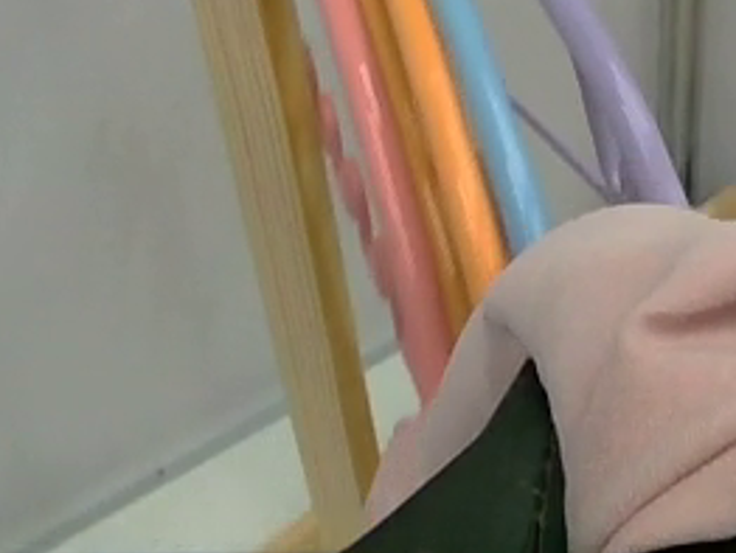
deeper of point <734, 155> and point <613, 492>: point <734, 155>
point <273, 470> z-depth: 0.85m
range to point <189, 318>: 0.83m
depth at point <414, 35>: 0.35m
d(point <414, 35>, point <681, 301>): 0.26m
point <332, 512>–point <734, 155> distance: 0.63m
